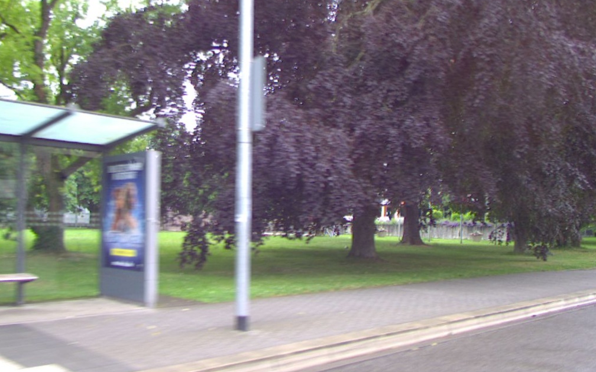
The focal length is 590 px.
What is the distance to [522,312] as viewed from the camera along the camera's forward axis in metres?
11.3

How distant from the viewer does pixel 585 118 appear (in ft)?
46.2

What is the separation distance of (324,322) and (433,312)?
2.37 metres

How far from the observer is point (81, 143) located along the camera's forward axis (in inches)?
370

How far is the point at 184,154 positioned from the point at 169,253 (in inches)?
365

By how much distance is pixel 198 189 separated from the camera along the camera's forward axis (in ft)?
51.5

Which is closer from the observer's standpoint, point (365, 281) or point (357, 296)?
point (357, 296)

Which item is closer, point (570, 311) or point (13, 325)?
point (13, 325)

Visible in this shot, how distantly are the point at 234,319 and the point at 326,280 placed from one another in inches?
224

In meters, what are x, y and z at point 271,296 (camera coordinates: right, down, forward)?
(-0.49, 1.90, 10.50)

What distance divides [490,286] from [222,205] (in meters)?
6.40

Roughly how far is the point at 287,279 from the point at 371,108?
4177 millimetres

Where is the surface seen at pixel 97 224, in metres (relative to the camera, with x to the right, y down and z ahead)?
(-3.42, 0.62, 9.63)

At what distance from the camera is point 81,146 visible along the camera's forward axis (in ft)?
30.9

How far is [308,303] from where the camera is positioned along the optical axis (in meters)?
9.93

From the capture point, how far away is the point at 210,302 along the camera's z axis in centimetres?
944

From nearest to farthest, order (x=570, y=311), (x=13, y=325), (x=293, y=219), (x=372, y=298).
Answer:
(x=13, y=325)
(x=372, y=298)
(x=570, y=311)
(x=293, y=219)

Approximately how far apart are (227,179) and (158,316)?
7.58 metres

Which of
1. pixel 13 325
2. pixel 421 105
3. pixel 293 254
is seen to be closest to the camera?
pixel 13 325

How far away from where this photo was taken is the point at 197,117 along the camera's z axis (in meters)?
15.2

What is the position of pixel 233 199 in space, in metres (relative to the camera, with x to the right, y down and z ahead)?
(-1.59, 0.32, 14.21)

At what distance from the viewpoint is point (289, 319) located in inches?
328

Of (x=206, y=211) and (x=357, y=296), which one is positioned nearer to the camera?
(x=357, y=296)
